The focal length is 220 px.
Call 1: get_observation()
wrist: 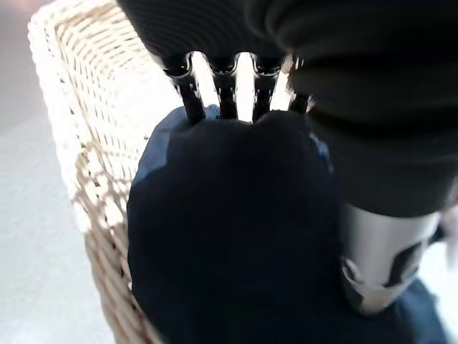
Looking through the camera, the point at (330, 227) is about 0.10 m away.
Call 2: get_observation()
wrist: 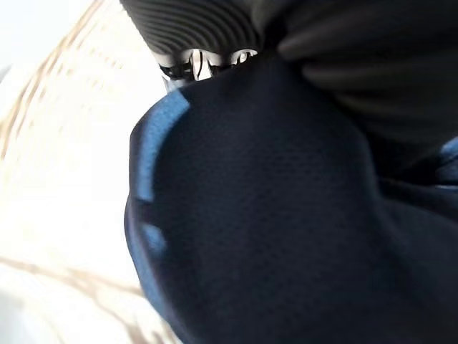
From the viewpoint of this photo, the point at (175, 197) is 0.07 m away.
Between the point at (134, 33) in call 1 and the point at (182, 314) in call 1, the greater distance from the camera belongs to the point at (134, 33) in call 1.
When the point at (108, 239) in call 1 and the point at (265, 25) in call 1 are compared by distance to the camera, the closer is the point at (265, 25) in call 1.
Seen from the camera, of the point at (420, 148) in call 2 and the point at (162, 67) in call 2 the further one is the point at (162, 67) in call 2.
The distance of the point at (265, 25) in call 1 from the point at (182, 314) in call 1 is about 0.11 m.
